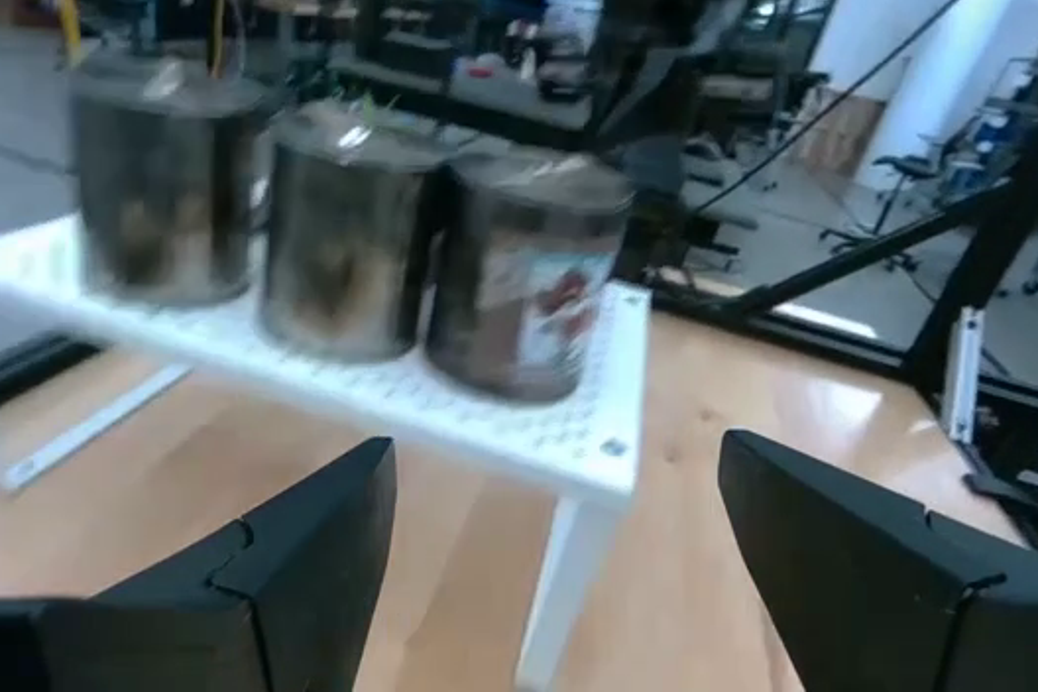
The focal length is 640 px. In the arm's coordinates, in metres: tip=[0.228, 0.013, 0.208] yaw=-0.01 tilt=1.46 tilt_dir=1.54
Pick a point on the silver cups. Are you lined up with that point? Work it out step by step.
Silver cups: pixel (335, 229)
Where the gripper would land, going straight down: below the image
Gap right in the image: about -0.069 m
Gap up in the image: about 0.146 m
Image right, in the arm's axes = (cos(yaw), sin(yaw)) = (cos(-0.01), sin(-0.01)) = (1.000, -0.010)
Image up, in the arm's axes = (-sin(yaw), cos(yaw)) = (0.010, 1.000)
Move = gap right * image right + gap up * image up = -0.069 * (1.000, -0.010) + 0.146 * (0.010, 1.000) = (-0.068, 0.147) m
Target = tip + move = (0.228, 0.013) + (-0.068, 0.147) = (0.160, 0.160) m
Length of the move = sqrt((-0.068)^2 + 0.147^2) = 0.162 m
Lined up (within 0.02 m)? 0.162 >= 0.02, so no
